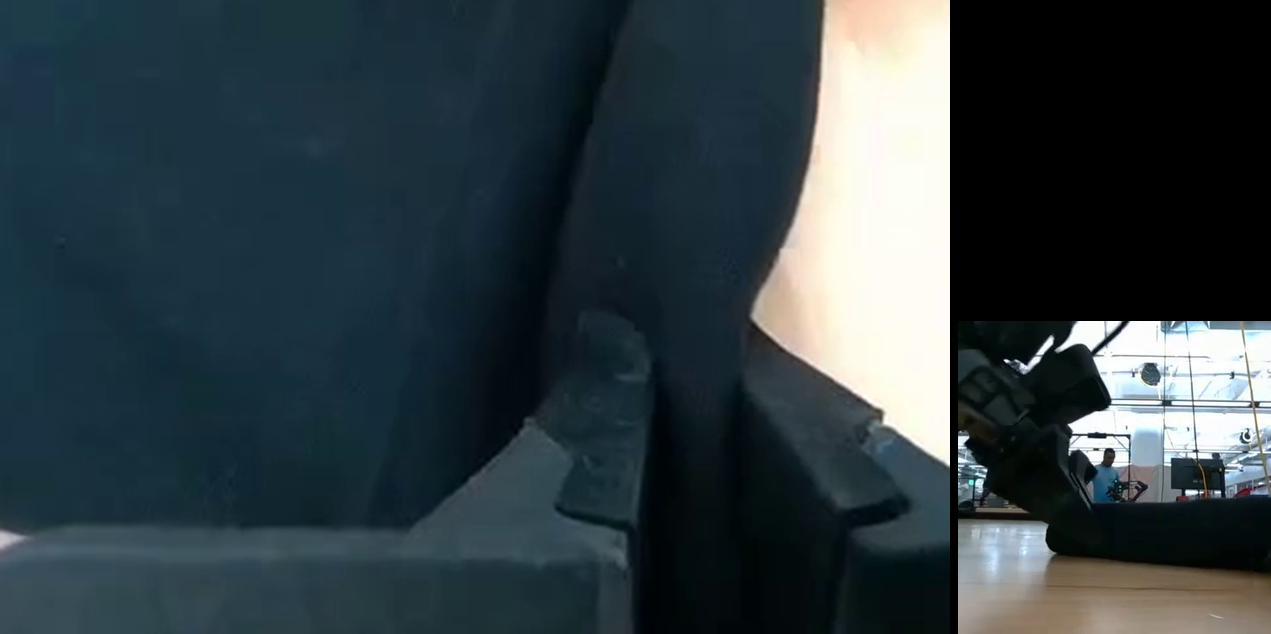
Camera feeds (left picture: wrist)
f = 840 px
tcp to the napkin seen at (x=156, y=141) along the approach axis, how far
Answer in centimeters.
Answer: 1.3 cm
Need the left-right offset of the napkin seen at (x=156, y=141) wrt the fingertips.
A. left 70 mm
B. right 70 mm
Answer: A
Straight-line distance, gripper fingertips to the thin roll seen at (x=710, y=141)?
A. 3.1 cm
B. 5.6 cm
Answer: A
